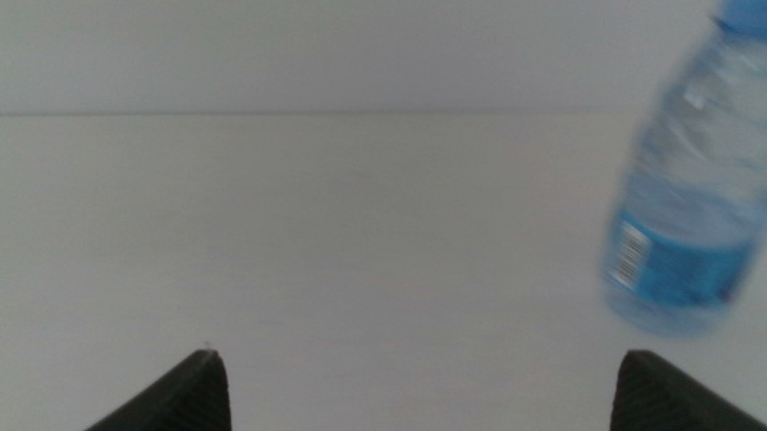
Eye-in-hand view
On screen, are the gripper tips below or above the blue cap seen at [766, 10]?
In the image, the gripper tips are below the blue cap seen at [766, 10].
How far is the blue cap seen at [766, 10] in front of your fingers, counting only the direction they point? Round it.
The along-axis distance from the fingertips to the blue cap seen at [766, 10] works out to 14 cm.
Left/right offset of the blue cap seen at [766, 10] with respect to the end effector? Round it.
The TCP must translate sideways to align with the blue cap seen at [766, 10], by 13 cm to the right.
